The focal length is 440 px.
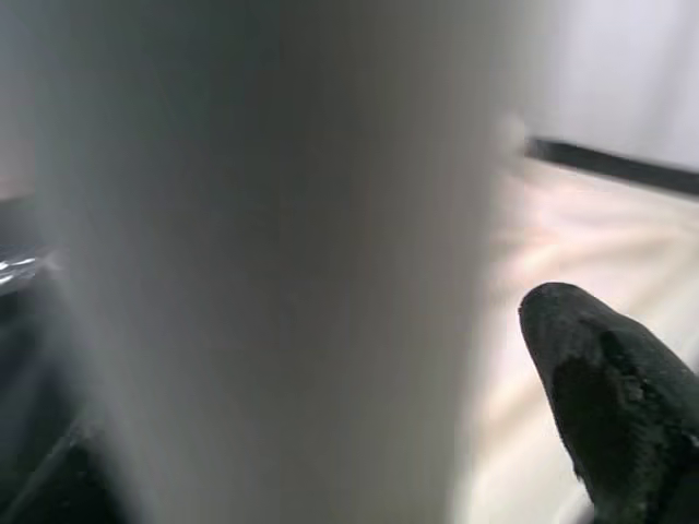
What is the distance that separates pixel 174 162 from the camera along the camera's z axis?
0.092 meters

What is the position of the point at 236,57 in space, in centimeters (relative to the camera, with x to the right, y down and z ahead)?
(-2.2, -3.9, 8.5)

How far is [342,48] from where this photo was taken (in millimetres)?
86

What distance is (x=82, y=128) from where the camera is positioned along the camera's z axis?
0.333 ft

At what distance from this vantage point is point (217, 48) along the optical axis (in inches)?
3.34

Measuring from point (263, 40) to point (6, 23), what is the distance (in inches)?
2.58

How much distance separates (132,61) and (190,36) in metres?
0.015

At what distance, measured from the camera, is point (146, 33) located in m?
0.087

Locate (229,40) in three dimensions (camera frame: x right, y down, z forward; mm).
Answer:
(-23, -41, 84)

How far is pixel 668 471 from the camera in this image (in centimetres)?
5.9

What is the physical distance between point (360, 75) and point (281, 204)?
0.031 meters

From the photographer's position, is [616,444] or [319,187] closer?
[616,444]

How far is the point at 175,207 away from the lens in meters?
0.095

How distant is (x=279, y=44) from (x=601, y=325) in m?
0.077

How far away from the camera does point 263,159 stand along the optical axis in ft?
0.296

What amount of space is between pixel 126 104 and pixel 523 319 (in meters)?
0.103

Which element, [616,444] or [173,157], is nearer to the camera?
[616,444]

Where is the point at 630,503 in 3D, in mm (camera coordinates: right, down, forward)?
(39, 34, 62)

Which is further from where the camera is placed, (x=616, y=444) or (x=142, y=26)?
(x=142, y=26)

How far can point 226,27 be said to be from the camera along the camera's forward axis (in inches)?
3.29

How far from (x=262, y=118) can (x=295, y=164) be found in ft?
0.036
